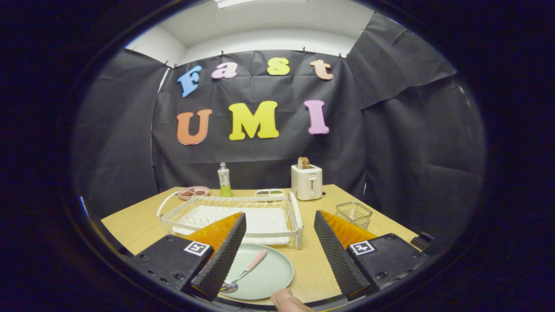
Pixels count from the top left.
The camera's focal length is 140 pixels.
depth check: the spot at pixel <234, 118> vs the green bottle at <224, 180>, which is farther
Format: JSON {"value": "spot at pixel <234, 118>"}
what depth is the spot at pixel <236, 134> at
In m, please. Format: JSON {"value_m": 0.908}
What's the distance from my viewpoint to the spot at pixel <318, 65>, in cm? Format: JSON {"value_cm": 92.9}
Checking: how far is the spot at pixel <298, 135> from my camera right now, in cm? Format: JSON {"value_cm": 94.3}
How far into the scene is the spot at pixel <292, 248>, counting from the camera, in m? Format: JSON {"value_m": 0.277}
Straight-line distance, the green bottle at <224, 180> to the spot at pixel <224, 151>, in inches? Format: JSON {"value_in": 12.6}
